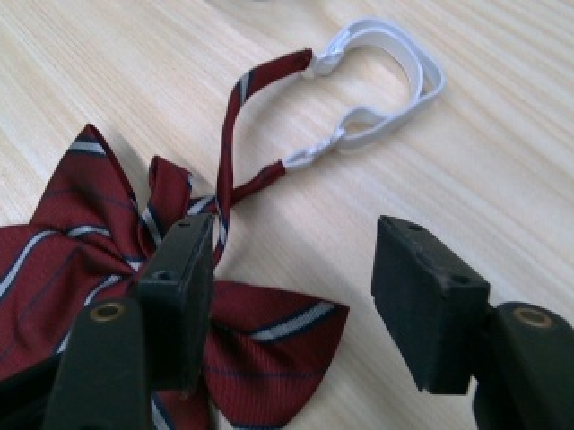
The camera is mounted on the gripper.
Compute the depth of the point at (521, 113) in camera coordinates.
From the viewpoint of this photo, the point at (521, 113) is 164 mm away.
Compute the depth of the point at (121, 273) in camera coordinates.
From the viewpoint of this photo, the point at (121, 273) is 139 mm away.
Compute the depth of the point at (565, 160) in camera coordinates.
From the viewpoint of this photo, the point at (565, 160) is 158 mm away.
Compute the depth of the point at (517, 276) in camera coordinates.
From the viewpoint of this photo, the point at (517, 276) is 147 mm away.
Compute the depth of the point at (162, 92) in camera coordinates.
From the viewpoint of this photo, the point at (162, 92) is 170 mm away.
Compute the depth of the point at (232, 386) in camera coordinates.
From the viewpoint of this photo, the point at (232, 386) is 132 mm away.
